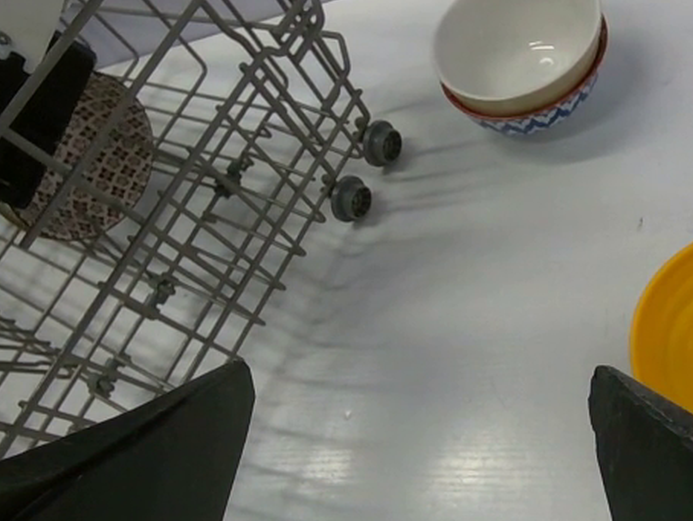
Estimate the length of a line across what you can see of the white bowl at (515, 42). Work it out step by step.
Actual size ≈ 11.2 cm
Edges: (435, 66), (600, 11)
Size in the image = sqrt((600 - 435)^2 + (66 - 11)^2) = 174 px
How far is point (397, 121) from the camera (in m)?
0.50
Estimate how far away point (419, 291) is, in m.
0.43
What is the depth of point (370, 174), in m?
0.49
